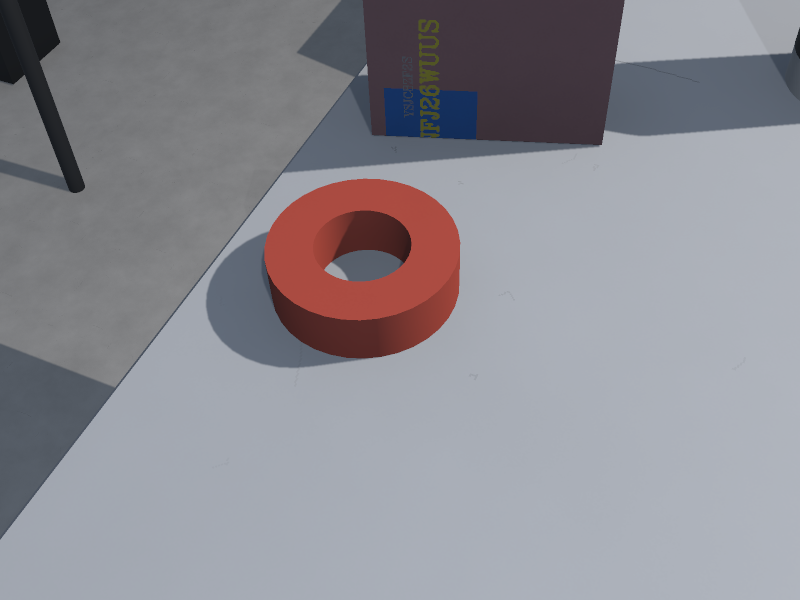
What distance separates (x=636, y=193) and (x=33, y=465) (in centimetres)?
117.9

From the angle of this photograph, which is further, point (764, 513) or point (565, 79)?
point (565, 79)

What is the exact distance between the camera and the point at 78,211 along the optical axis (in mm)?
1675

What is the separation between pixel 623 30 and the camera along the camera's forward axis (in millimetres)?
426

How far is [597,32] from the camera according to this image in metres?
0.340

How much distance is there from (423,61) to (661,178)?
0.319 feet

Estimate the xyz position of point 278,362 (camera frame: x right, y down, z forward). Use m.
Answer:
(-0.039, 0.020, 0.314)

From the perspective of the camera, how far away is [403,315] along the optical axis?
0.993 feet

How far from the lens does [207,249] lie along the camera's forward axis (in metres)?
1.607

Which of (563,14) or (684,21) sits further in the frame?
(684,21)

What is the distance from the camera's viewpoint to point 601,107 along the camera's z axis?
363 mm

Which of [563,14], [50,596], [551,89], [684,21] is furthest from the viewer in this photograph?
[684,21]

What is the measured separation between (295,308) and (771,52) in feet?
0.786

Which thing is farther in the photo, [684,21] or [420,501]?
[684,21]

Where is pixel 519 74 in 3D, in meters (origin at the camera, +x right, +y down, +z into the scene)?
(0.043, -0.081, 0.356)

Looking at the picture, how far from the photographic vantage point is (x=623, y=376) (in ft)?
1.005

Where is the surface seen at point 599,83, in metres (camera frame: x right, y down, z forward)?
(0.072, -0.078, 0.355)

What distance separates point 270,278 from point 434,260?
52 millimetres

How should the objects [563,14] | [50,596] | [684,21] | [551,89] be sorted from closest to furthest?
[50,596], [563,14], [551,89], [684,21]

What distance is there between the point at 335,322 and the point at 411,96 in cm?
10.9

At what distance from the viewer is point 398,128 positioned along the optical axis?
0.381m

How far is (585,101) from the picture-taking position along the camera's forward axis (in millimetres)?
362

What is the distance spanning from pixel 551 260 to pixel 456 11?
0.091 meters
